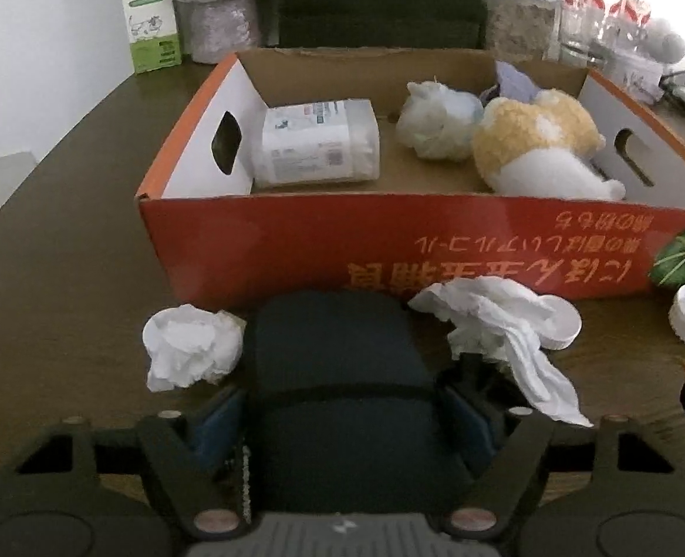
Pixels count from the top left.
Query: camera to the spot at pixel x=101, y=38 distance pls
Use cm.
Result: Estimated at 58.0 cm.
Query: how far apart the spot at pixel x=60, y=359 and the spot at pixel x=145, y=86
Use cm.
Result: 42.6 cm or so.
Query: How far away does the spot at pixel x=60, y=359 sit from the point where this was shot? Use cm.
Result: The camera is 19.9 cm from the spot at pixel x=60, y=359.
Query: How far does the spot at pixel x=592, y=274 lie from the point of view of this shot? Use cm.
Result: 20.4 cm.
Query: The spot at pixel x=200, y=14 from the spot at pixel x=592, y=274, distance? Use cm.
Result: About 54.6 cm.
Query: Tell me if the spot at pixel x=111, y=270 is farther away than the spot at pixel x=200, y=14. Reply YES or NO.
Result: NO
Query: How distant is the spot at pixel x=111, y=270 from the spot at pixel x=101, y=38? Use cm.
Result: About 58.6 cm, straight-line.
